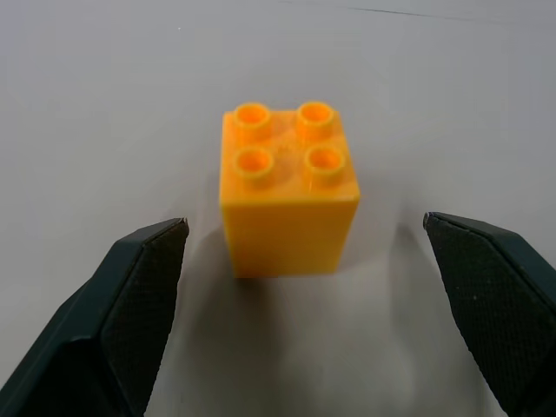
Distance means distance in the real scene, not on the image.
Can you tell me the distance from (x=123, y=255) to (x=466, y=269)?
75 millimetres

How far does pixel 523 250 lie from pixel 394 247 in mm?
47

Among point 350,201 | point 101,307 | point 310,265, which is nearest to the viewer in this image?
point 101,307

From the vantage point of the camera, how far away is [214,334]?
0.310 ft

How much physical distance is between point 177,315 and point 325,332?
0.042 meters

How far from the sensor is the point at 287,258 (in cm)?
9.7

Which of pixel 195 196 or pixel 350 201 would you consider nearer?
pixel 350 201

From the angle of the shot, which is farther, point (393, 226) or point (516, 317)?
point (393, 226)

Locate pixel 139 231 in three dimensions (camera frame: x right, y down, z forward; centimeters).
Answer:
(-3.4, 0.6, 8.4)

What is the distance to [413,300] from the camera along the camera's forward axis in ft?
0.335

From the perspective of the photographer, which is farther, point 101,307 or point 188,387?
point 188,387

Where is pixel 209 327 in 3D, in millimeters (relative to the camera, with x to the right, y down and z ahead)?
(-19, 34, 95)

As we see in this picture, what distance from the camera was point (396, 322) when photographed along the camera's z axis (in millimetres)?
98

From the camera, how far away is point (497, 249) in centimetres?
6.9

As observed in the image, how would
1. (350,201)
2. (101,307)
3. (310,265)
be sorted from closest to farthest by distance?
(101,307)
(350,201)
(310,265)

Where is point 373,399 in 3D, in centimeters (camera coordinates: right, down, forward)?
(2.4, 4.9, 8.6)

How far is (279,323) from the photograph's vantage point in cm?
9.7

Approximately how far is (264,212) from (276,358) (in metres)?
0.042

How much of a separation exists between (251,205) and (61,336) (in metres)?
0.043

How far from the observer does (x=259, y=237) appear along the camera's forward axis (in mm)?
88

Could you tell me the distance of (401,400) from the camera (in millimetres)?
86

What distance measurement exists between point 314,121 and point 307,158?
0.019 meters

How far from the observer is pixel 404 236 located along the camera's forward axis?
11.6 cm
